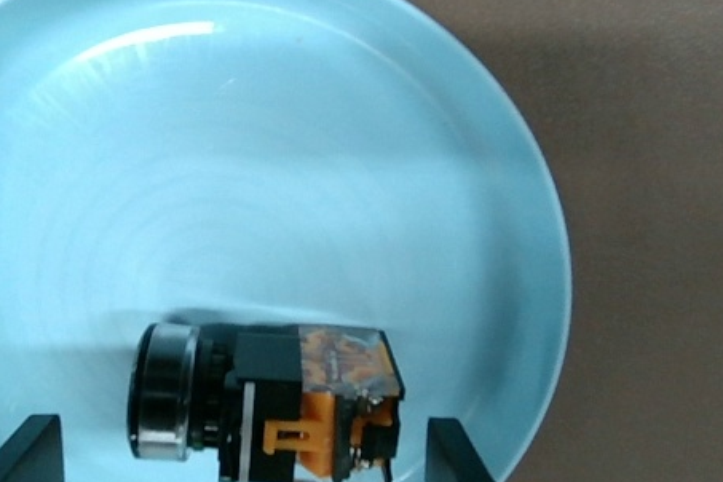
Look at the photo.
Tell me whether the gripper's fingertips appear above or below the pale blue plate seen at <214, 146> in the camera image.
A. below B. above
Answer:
A.
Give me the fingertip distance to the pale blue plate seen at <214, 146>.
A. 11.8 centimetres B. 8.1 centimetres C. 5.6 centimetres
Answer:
B.
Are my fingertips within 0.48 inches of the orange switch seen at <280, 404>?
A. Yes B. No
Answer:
B.
